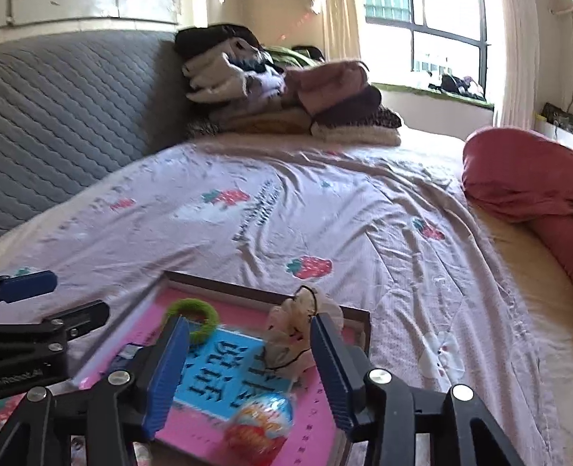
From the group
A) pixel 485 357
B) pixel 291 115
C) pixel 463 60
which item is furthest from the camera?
pixel 463 60

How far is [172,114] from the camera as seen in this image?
1204 mm

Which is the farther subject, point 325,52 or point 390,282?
point 325,52

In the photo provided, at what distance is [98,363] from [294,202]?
0.495 m

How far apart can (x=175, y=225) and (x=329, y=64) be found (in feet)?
3.109

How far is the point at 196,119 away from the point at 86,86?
631 millimetres

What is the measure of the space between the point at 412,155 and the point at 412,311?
0.818m

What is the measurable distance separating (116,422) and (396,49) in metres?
3.581

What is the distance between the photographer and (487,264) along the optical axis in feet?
1.392

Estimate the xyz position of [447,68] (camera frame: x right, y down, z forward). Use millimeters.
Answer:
(1883, -1862, 2577)

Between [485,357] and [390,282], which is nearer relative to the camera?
[485,357]

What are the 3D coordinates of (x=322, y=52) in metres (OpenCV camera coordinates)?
(0.376, -1.642, 2.291)

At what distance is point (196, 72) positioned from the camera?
4.043ft

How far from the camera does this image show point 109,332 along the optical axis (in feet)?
1.001

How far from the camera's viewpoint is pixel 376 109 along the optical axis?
3.577ft

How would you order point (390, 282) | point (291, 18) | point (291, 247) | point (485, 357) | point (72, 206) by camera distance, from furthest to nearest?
point (291, 18) > point (72, 206) > point (291, 247) > point (390, 282) > point (485, 357)

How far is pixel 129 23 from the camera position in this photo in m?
1.071

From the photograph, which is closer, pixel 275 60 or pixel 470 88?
pixel 275 60

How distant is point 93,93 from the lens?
78.9 cm

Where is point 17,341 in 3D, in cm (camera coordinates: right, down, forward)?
(-13.9, 5.6, 9.6)

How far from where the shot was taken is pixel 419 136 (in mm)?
1333

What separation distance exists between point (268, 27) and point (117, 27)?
167.2cm

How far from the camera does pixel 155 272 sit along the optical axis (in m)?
0.436
